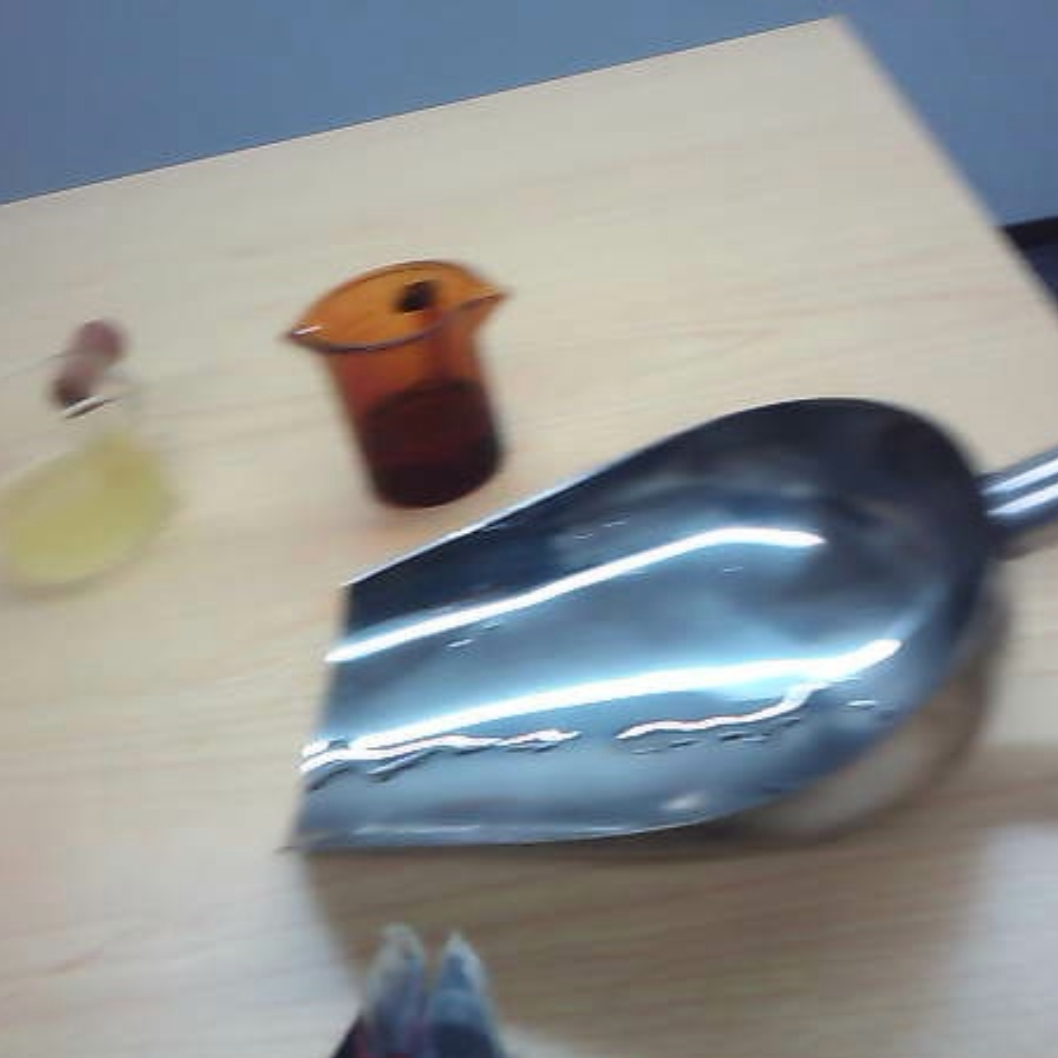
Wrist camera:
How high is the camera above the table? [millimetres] 196
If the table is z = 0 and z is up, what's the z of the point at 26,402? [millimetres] 41
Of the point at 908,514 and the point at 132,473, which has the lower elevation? point at 132,473
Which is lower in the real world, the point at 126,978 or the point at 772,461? point at 126,978
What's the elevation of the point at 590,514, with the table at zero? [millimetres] 31
